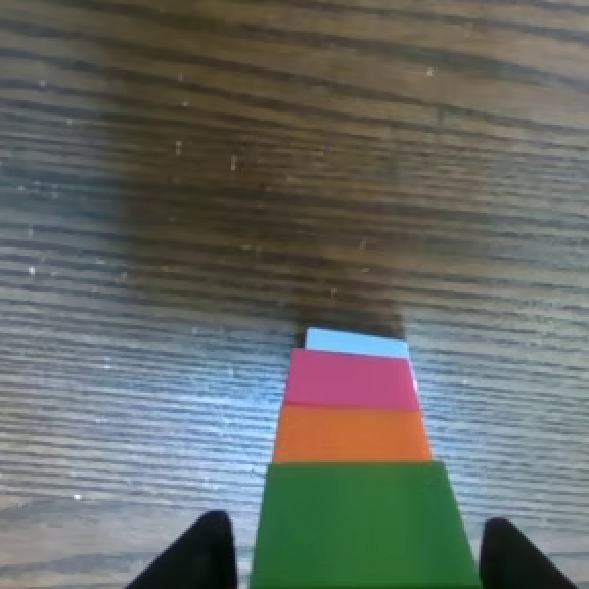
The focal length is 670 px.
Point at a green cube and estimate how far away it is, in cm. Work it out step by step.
Pixel: (363, 571)
Opposite edges: (250, 584), (479, 584)
Size in the image = 479 - 250 = 229 px
Actual size: about 2.6 cm
Distance from the camera = focal length * actual size / size in the image = 670 * 2.6 / 229 = 7.6 cm
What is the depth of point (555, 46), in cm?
15.2
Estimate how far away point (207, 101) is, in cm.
15.4
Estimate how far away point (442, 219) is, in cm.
16.4
